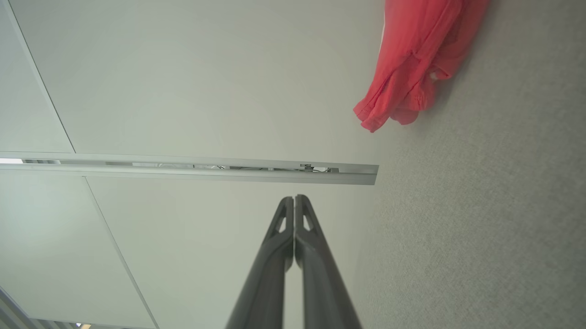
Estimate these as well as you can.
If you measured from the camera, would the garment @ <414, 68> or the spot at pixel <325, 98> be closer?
The garment @ <414, 68>.

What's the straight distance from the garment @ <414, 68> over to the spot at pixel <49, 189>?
Roughly 115.0 centimetres.

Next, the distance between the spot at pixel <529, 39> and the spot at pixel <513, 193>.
Roughly 9.7 centimetres.

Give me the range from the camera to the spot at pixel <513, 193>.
Roughly 13.8 centimetres.

